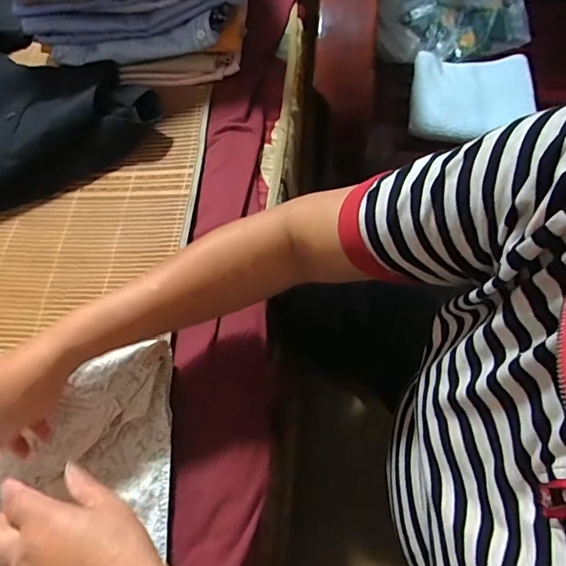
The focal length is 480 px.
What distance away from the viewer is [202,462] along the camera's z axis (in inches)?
18.45

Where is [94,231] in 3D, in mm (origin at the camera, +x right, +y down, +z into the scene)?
(-230, -63, 587)

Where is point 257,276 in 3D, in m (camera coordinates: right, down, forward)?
(-0.022, -0.005, 0.425)

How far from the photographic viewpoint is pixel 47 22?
24.19 inches

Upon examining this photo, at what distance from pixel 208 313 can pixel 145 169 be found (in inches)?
10.64

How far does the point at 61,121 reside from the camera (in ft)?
1.844

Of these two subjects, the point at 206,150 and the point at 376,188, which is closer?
the point at 376,188

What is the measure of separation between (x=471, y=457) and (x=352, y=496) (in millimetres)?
529

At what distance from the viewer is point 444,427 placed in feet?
1.121

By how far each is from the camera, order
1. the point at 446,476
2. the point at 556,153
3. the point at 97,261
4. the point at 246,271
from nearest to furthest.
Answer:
the point at 556,153 → the point at 446,476 → the point at 246,271 → the point at 97,261

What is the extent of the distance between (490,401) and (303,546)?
0.581 m

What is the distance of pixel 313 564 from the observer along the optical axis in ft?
2.477

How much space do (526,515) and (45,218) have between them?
58.1 centimetres

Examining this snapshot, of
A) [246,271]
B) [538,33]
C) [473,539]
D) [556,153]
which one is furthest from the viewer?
[538,33]

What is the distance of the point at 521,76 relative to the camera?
29.01 inches

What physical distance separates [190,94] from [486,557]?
61.4cm

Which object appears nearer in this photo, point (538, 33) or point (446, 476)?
point (446, 476)

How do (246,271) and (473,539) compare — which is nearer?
(473,539)

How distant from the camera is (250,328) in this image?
50.9cm

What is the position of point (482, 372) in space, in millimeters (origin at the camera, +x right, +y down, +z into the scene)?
(128, 58, 310)

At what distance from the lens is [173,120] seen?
65.1cm

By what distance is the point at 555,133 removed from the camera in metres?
0.256

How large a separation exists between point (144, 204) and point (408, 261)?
36.4cm
